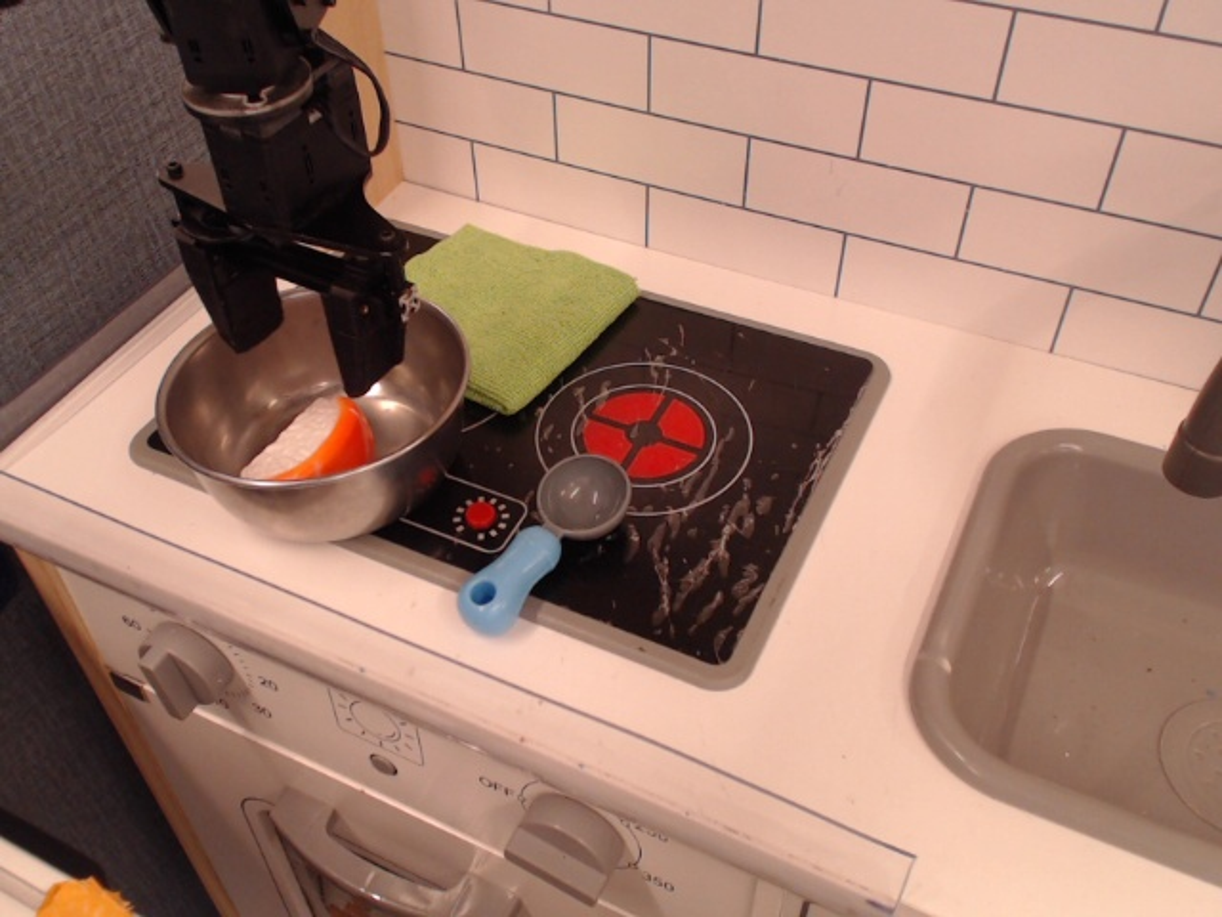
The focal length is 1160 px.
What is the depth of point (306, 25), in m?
0.348
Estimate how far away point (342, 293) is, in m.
0.379
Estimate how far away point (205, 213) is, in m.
0.406
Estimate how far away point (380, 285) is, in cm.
38.5
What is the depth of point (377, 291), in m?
0.384
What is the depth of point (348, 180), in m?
0.396
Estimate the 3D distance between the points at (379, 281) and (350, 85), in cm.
6.4
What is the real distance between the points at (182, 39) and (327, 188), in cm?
6.6
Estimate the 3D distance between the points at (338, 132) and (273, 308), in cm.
8.9
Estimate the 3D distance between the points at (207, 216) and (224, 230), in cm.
0.8
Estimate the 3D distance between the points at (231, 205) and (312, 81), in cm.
5.2
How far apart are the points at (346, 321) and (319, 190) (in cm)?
4.4
